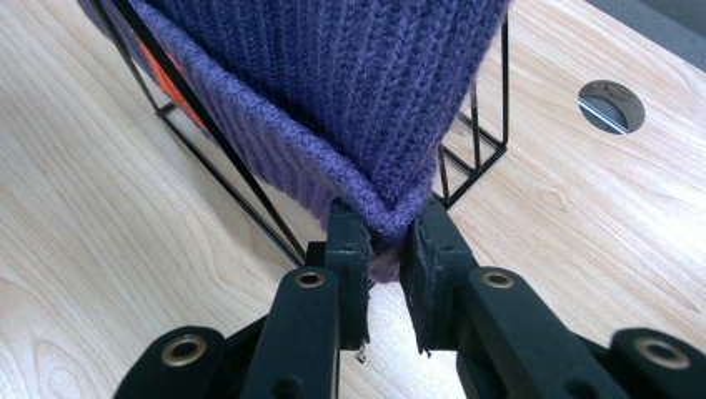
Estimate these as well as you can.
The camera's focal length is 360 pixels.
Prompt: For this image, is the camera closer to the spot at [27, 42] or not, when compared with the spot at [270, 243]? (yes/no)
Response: No.

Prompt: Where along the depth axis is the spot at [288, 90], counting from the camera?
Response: 8.8 cm.

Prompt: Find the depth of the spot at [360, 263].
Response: 7.3 cm.

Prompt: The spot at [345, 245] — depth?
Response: 7.5 cm.

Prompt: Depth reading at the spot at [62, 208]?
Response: 22.9 cm.

